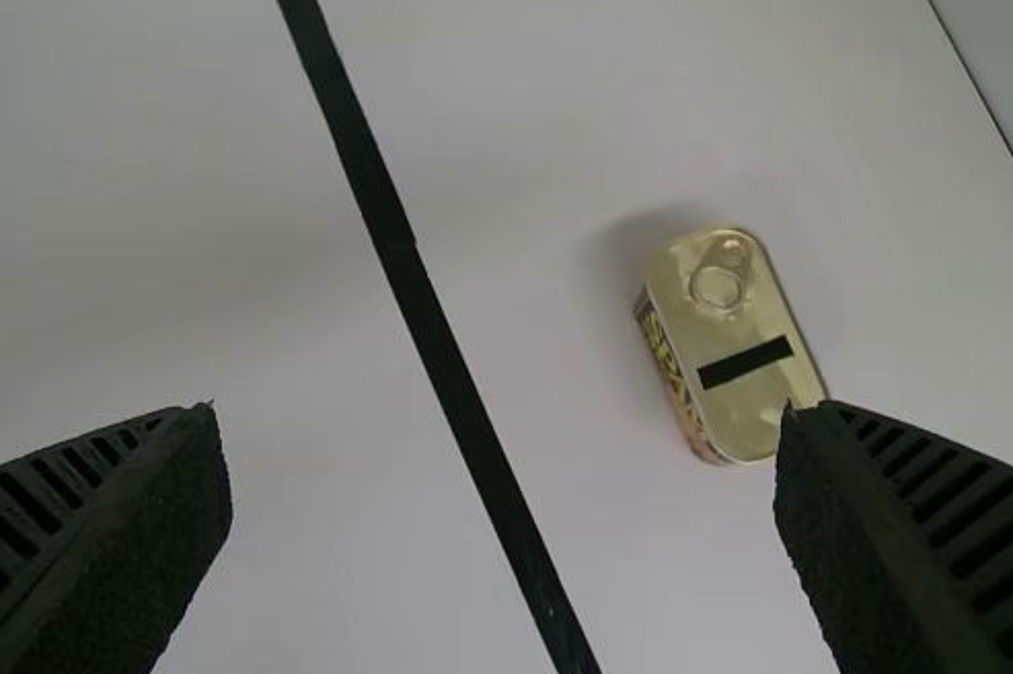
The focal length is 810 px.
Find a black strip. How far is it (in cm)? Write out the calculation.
Pixel: (744, 364)
Edges: (702, 379), (788, 345)
Span in pixels = √((788 - 702)² + (379 - 345)²) = 92 px
Actual span ≈ 4.0 cm
Distance = focal length · actual span / span in pixels = 810 · 4.0 / 92 = 35.2 cm
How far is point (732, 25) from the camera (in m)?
0.419
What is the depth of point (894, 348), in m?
0.393
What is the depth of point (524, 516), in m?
0.370
